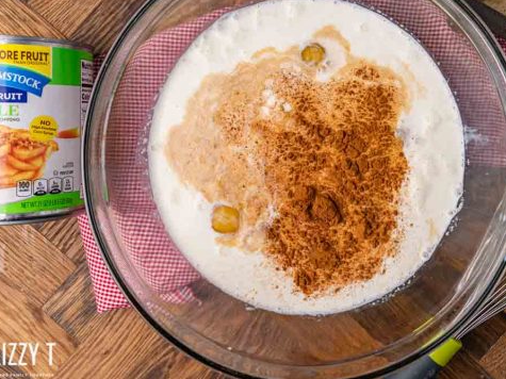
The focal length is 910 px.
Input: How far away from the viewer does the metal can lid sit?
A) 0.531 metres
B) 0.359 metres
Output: A
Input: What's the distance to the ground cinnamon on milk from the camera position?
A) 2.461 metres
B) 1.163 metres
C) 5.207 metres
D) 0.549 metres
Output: D
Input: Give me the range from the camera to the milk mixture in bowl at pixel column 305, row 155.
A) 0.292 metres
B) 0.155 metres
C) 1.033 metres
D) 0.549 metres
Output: D
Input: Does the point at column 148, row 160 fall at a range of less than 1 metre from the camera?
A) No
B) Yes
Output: B
